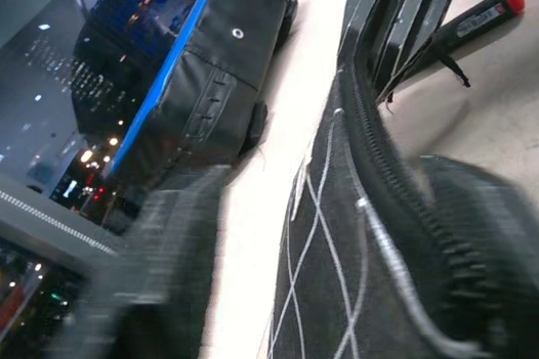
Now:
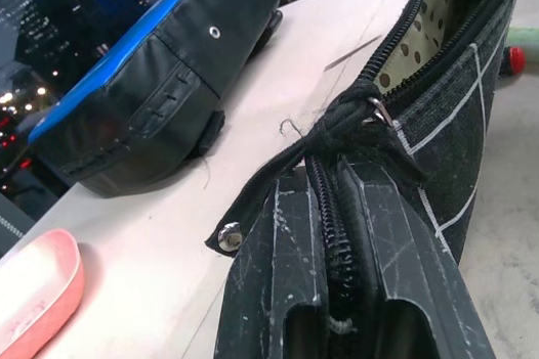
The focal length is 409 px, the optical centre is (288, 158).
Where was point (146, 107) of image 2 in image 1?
[195, 114]
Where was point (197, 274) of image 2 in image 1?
[271, 241]
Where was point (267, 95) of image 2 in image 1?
[300, 76]
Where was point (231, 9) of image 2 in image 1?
[247, 9]
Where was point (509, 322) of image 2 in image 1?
[536, 194]
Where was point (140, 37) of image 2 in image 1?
[175, 56]
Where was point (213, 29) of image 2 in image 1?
[236, 30]
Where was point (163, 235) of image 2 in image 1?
[238, 220]
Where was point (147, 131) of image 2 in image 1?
[201, 135]
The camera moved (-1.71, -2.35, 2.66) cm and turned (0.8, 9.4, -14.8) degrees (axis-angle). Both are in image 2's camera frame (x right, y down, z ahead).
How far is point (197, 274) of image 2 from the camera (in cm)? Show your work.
Match in image 1: (271, 241)
Lens distortion: small
Without the rotation = (271, 241) rotated by (-0.8, -9.4, 14.8) degrees = (181, 233)
Shift in y = 233 - 274 = -41 px
Pixels from centre = 233 - 158 = 75 px
Depth = (focal length * move down - pixels from centre * move ahead) / shift = (409 * (-2.35) - 75 * 2.66) / (-41) = (-961.15 - 199.5) / (-41) = -1160.65 / (-41) = 28.3 cm
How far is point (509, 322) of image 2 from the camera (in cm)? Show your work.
Match in image 1: (536, 194)
Lens distortion: small
Without the rotation = (536, 194) rotated by (-0.8, -9.4, 14.8) degrees = (437, 246)
Shift in y = 246 - 322 = -76 px
Pixels from centre = 246 - 158 = 88 px
Depth = (focal length * move down - pixels from centre * move ahead) / shift = (409 * (-2.35) - 88 * 2.66) / (-76) = (-961.15 - 234.08) / (-76) = -1195.23 / (-76) = 15.7 cm
